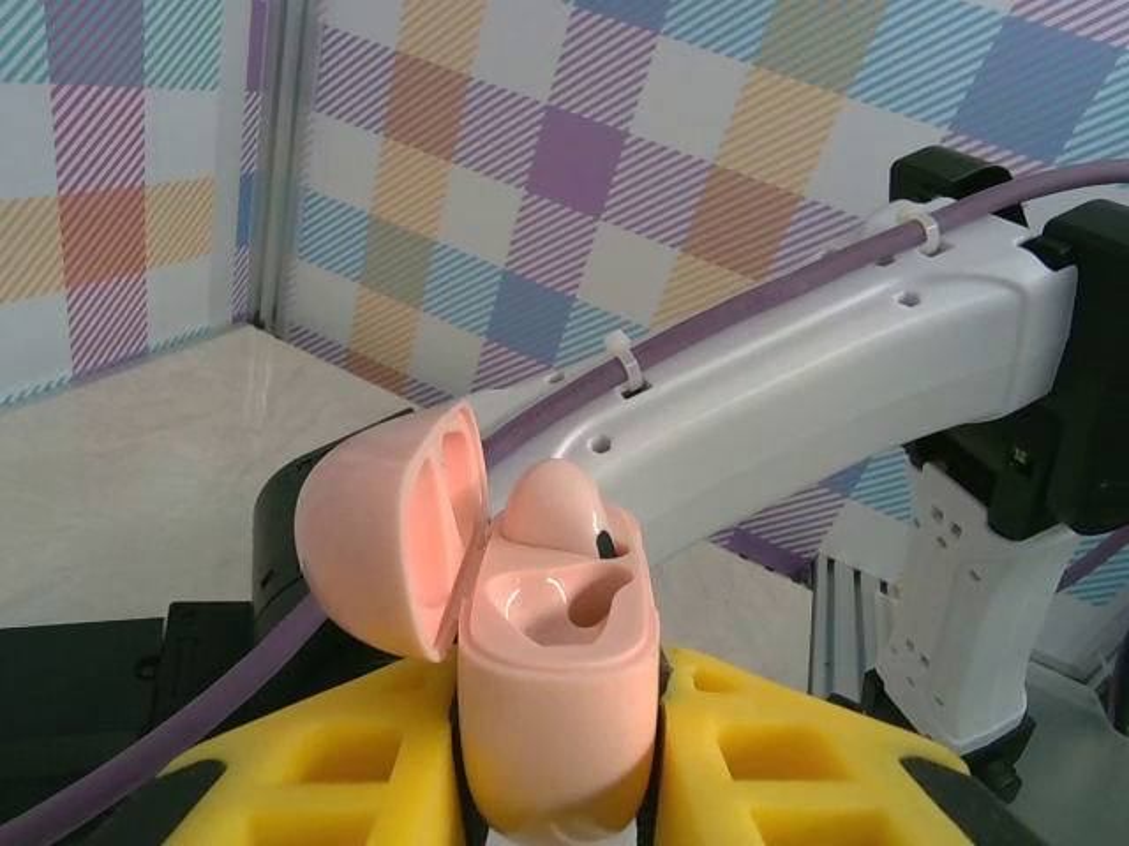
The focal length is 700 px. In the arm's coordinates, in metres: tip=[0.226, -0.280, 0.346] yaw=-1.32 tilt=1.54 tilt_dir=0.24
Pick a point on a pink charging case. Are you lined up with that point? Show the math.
Pink charging case: at (410, 564)
Going straight down, the gripper lands at: (560, 687)
Offset right in the picture ≈ -0.023 m
Offset up in the picture ≈ -0.016 m, ignoring height (the point only appears above the landing spot because of the viewpoint)
Picture right, in the arm's axes = (cos(yaw), sin(yaw)) = (cos(-1.32), sin(-1.32)) = (0.248, -0.969)
Picture up, in the arm's axes = (-sin(yaw), cos(yaw)) = (0.969, 0.248)
Move = offset right · picture right + offset up · picture up = -0.023 · (0.248, -0.969) + (-0.016) · (0.969, 0.248) = (-0.021, 0.018) m
New position = tip + move = (0.226, -0.280) + (-0.021, 0.018) = (0.205, -0.262) m
Length of the move = √((-0.021)² + 0.018²) = 0.028 m
Lined up (within 0.02 m)? 0.028 ≥ 0.02, so no
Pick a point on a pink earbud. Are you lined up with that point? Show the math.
Pink earbud: at (554, 510)
Going straight down, the gripper lands at: (560, 687)
Offset right in the picture ≈ -0.008 m
Offset up in the picture ≈ 0.004 m
Picture right, in the arm's axes = (cos(yaw), sin(yaw)) = (cos(-1.32), sin(-1.32)) = (0.248, -0.969)
Picture up, in the arm's axes = (-sin(yaw), cos(yaw)) = (0.969, 0.248)
Move = offset right · picture right + offset up · picture up = -0.008 · (0.248, -0.969) + 0.004 · (0.969, 0.248) = (0.002, 0.009) m
New position = tip + move = (0.226, -0.280) + (0.002, 0.009) = (0.228, -0.271) m
Length of the move = √(0.002² + 0.009²) = 0.009 m
Lined up (within 0.02 m)? 0.009 < 0.02, so yes
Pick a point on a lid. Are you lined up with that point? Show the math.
Lid: at (394, 506)
Going straight down, the gripper lands at: (560, 687)
Offset right in the picture ≈ -0.025 m
Offset up in the picture ≈ -0.013 m, ignoring height (the point only appears above the landing spot because of the viewpoint)
Picture right, in the arm's axes = (cos(yaw), sin(yaw)) = (cos(-1.32), sin(-1.32)) = (0.248, -0.969)
Picture up, in the arm's axes = (-sin(yaw), cos(yaw)) = (0.969, 0.248)
Move = offset right · picture right + offset up · picture up = -0.025 · (0.248, -0.969) + (-0.013) · (0.969, 0.248) = (-0.019, 0.021) m
New position = tip + move = (0.226, -0.280) + (-0.019, 0.021) = (0.207, -0.259) m
Length of the move = √((-0.019)² + 0.021²) = 0.028 m
Lined up (within 0.02 m)? 0.028 ≥ 0.02, so no
